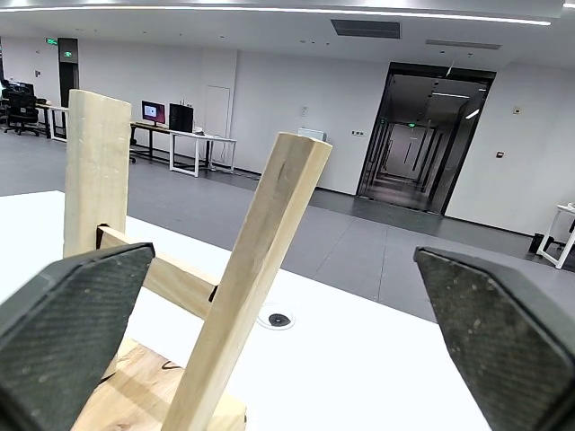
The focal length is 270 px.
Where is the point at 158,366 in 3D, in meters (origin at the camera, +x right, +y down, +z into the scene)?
(-0.115, 0.122, 0.248)

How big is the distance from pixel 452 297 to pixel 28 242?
22.76 inches

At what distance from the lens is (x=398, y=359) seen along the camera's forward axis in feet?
1.091

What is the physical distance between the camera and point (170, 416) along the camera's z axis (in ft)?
0.507

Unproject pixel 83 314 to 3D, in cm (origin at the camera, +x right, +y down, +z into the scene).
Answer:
(-4.7, 1.9, 6.3)

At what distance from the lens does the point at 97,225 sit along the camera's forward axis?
0.653 feet

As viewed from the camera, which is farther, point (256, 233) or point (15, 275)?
point (15, 275)

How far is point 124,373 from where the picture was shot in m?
0.236

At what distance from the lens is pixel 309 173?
0.389 ft

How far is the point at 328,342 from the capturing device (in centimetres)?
33.9

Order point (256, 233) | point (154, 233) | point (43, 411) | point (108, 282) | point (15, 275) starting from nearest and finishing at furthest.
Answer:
point (43, 411), point (108, 282), point (256, 233), point (15, 275), point (154, 233)

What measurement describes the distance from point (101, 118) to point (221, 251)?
0.361 meters

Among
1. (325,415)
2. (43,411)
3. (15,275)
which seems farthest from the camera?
(15,275)

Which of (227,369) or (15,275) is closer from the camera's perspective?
(227,369)

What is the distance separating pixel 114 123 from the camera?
187mm

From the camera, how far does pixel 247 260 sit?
4.97 inches

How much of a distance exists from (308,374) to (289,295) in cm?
14.3

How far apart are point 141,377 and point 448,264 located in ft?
0.849

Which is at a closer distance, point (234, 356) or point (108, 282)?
point (108, 282)

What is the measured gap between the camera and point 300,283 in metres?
0.461

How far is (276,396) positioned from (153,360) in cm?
11.9

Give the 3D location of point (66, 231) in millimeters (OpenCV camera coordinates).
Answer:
(-158, -1, 197)

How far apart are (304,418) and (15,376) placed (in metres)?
0.250
